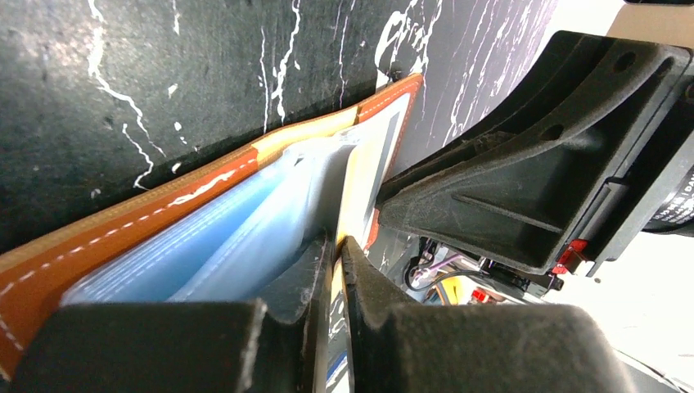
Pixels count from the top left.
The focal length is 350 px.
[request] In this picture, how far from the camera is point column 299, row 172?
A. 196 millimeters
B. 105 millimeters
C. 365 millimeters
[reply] B. 105 millimeters
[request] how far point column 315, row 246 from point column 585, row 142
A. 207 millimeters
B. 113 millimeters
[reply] B. 113 millimeters
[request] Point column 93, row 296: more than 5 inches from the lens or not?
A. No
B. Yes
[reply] A. No
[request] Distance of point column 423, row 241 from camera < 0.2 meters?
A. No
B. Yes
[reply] A. No
